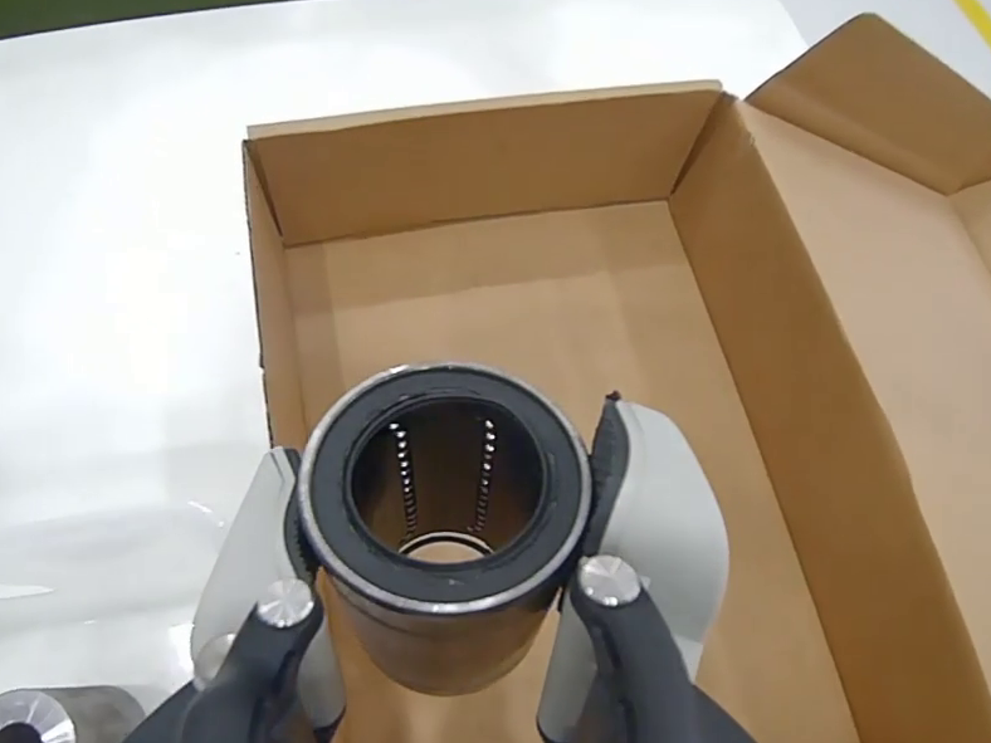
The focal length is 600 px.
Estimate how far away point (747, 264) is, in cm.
26.4
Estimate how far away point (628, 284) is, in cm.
29.7
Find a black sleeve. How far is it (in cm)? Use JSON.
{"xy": [439, 614], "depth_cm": 9.4}
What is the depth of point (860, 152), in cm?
29.7
